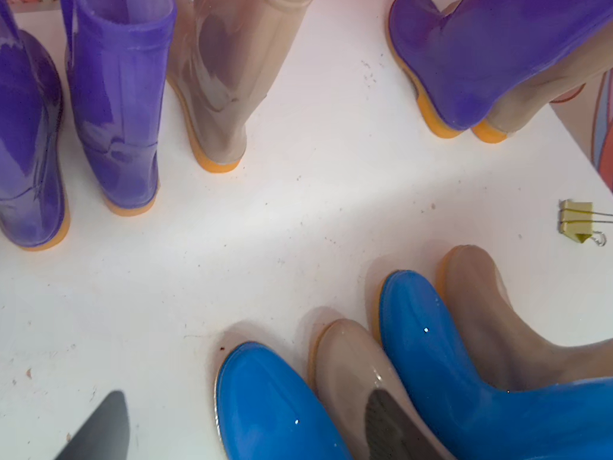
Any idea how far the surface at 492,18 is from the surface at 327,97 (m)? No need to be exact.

0.21 metres

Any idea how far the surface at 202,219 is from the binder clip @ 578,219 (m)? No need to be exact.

0.52 metres

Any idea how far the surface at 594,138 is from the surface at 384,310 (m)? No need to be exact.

0.53 metres

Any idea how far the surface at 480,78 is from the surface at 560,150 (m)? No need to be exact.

0.25 metres

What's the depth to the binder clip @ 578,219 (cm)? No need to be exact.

62 centimetres

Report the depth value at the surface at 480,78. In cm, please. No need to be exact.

51 centimetres

